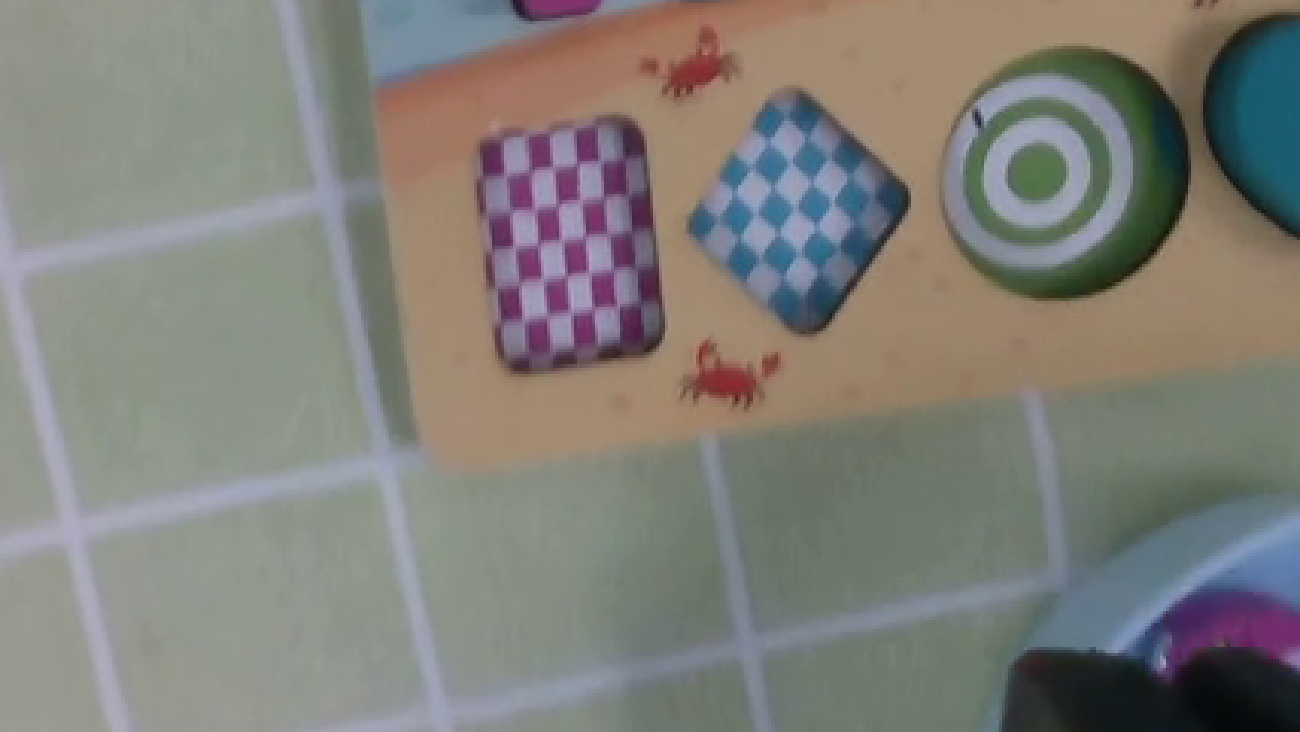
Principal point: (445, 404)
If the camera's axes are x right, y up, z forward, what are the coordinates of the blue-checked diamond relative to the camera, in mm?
49, 27, 254
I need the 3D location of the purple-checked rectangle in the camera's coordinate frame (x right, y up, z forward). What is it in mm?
17, 23, 255
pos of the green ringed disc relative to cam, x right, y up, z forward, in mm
85, 32, 255
